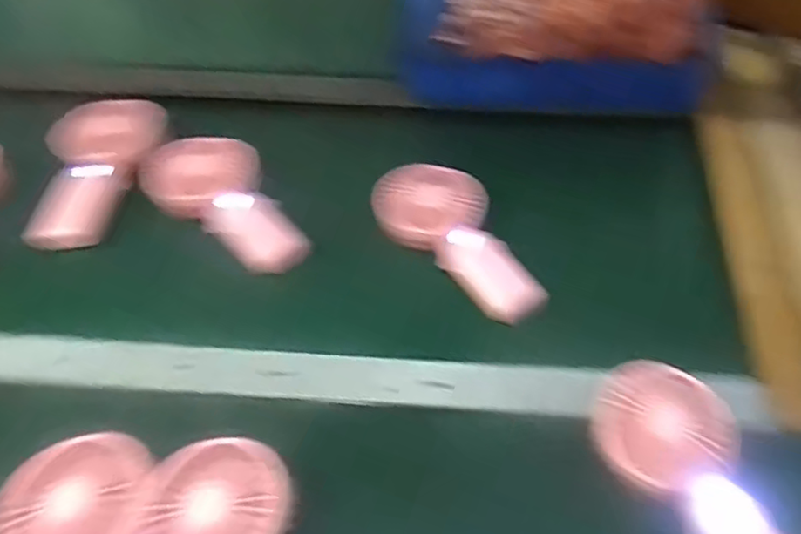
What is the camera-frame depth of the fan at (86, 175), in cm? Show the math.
Opposite edges: (128, 99), (36, 248)
Actual size parallel to the image plane ≈ 18.3 cm
Apparent size = √((128 − 36)² + (248 − 99)²) = 175 px
Focal length ≈ 630 px
Distance = focal length × actual size / apparent size = 630 × 18.3 / 175 = 65.9 cm
